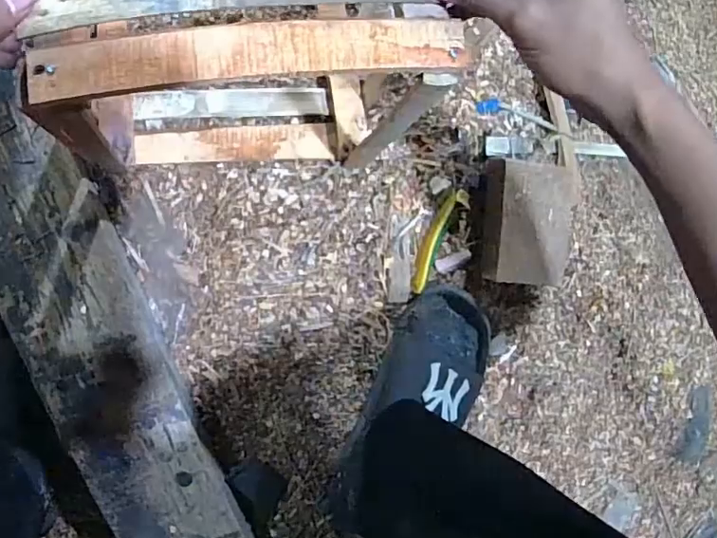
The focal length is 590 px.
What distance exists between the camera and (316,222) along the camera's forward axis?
0.55 m

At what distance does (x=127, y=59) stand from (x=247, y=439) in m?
0.41

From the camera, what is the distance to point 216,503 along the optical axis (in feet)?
1.61

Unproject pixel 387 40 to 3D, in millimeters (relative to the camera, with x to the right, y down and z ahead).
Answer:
(20, -121, 295)

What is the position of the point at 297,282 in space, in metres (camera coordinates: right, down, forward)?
(-0.059, 0.013, 0.555)

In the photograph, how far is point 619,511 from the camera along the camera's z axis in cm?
74.0

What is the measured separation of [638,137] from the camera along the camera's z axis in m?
0.28

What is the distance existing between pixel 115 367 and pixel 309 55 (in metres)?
0.31

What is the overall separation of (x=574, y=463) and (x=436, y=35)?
22.86 inches

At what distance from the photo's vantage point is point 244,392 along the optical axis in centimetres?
55.1

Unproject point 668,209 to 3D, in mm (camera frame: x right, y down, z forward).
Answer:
(175, -32, 290)

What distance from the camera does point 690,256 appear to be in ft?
0.94

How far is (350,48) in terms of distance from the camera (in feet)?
0.95

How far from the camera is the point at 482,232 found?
0.58 metres

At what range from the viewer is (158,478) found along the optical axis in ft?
1.55
